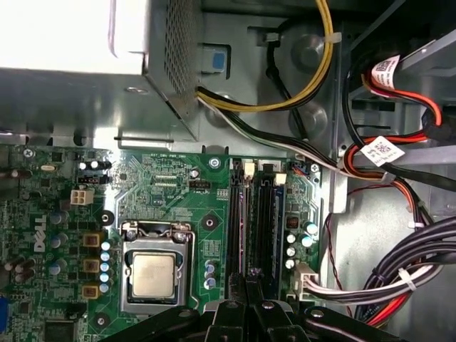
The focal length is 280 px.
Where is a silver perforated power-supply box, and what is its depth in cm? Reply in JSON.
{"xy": [103, 69], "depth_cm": 6.2}
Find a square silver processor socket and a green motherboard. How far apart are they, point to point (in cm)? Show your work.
Square silver processor socket: at (152, 278), depth ≈ 19.8 cm
Green motherboard: at (68, 199), depth ≈ 19.8 cm
Offset across the image ≈ 8.1 cm
Depth offset = 19.8 - 19.8 = 0.0 cm
Total distance = √(offset across the image² + depth offset²) = √(8.1² + 0.0²) = 8.1 cm
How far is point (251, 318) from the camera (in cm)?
10.3
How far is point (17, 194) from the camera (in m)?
0.20
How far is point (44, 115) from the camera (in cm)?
12.5
